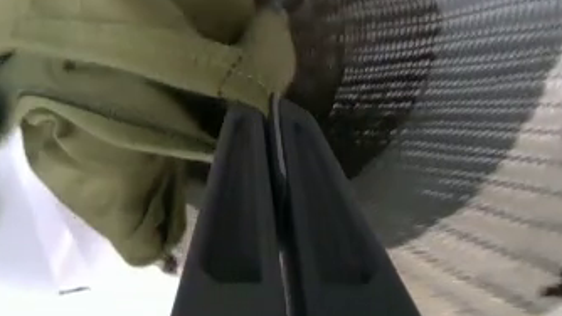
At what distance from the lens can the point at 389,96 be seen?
26.58 inches

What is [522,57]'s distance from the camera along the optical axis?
0.56 m

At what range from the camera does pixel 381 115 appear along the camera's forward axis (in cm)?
66.4

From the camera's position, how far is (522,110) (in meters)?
0.53

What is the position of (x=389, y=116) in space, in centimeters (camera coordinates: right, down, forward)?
(12.5, -5.0, 65.6)

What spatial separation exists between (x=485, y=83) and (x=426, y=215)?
0.18 meters

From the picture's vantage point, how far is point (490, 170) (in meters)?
0.50

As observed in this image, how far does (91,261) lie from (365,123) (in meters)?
0.37

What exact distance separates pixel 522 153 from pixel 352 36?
310 mm

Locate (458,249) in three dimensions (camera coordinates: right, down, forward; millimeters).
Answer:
(129, 67, 422)

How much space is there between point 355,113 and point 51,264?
41.5 centimetres

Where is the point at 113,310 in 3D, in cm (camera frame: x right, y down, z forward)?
(-21.2, 19.1, 67.7)

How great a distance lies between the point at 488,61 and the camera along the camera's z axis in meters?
0.60

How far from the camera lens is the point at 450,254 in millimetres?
419

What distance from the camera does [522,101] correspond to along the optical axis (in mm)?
534

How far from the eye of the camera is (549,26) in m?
0.55
